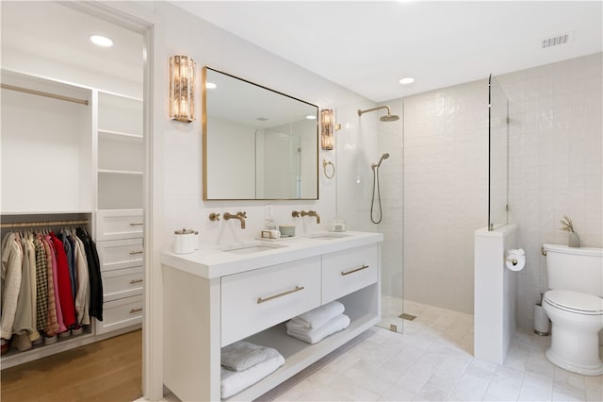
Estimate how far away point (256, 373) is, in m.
1.771
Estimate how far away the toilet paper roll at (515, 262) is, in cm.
232.0
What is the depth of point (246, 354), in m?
1.902
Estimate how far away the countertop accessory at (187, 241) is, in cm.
180.6
